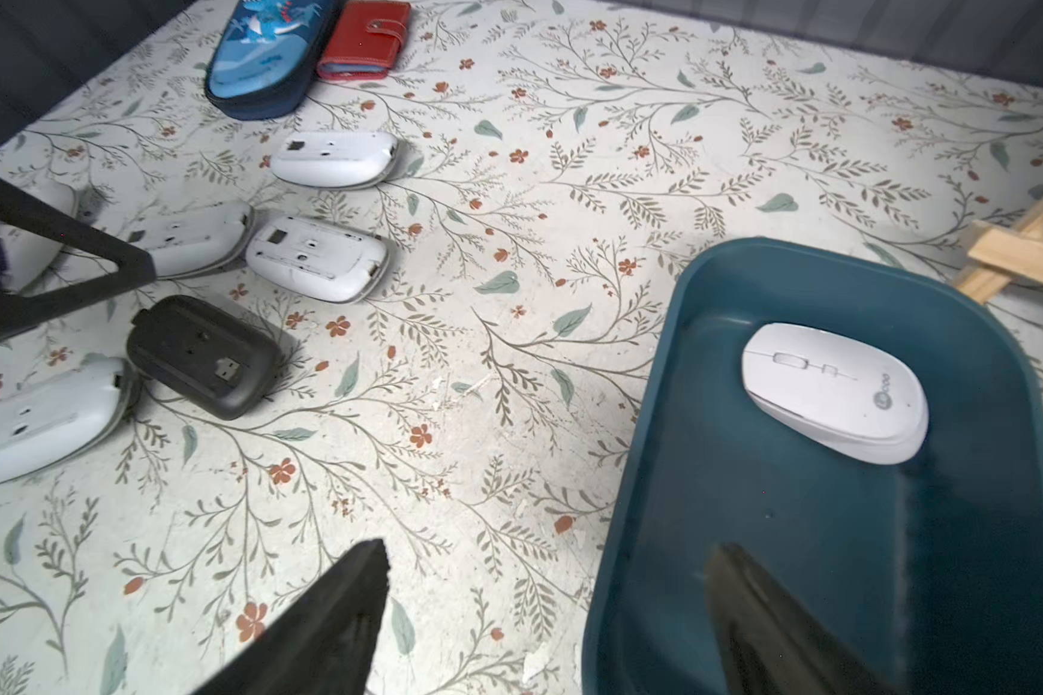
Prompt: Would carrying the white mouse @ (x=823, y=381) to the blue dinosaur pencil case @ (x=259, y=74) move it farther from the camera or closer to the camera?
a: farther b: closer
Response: a

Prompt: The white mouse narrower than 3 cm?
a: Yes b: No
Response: b

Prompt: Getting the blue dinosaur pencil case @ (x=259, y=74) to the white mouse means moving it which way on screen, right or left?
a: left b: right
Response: b

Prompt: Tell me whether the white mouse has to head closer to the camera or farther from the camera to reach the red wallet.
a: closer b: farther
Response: b

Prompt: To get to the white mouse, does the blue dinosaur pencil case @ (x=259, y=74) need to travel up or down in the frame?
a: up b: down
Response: b

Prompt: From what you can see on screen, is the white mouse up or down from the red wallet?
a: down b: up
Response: a

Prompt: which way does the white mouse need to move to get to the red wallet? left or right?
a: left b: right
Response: a

